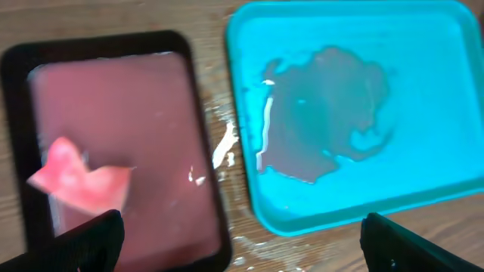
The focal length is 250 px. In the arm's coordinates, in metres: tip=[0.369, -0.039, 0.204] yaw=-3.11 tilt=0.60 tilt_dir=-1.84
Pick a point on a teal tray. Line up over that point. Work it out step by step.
Teal tray: at (446, 90)
Spot straight below the gripper: (207, 183)
Offset right in the image ~ 0.371 m
Offset up in the image ~ 0.142 m
Image right, in the arm's axes = (cos(yaw), sin(yaw)) = (cos(-3.11), sin(-3.11)) = (-1.000, -0.032)
Image up, in the arm's axes = (-sin(yaw), cos(yaw)) = (0.032, -1.000)
Move = offset right * image right + offset up * image up = 0.371 * (-1.000, -0.032) + 0.142 * (0.032, -1.000) = (-0.366, -0.154) m
Target = tip + move = (0.369, -0.039) + (-0.366, -0.154) = (0.003, -0.193) m
Distance to move = sqrt((-0.366)**2 + (-0.154)**2) = 0.397 m
Lined up to begin with (within 0.02 m)? 0.397 >= 0.02, so no
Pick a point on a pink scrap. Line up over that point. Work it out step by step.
Pink scrap: at (79, 181)
Spot straight below the gripper: (207, 183)
Offset right in the image ~ -0.127 m
Offset up in the image ~ 0.005 m
Image right, in the arm's axes = (cos(yaw), sin(yaw)) = (cos(-3.11), sin(-3.11)) = (-1.000, -0.032)
Image up, in the arm's axes = (-sin(yaw), cos(yaw)) = (0.032, -1.000)
Move = offset right * image right + offset up * image up = -0.127 * (-1.000, -0.032) + 0.005 * (0.032, -1.000) = (0.127, -0.001) m
Target = tip + move = (0.369, -0.039) + (0.127, -0.001) = (0.496, -0.040) m
Distance to move = sqrt(0.127**2 + (-0.001)**2) = 0.127 m
Lined up to begin with (within 0.02 m)? 0.127 >= 0.02, so no
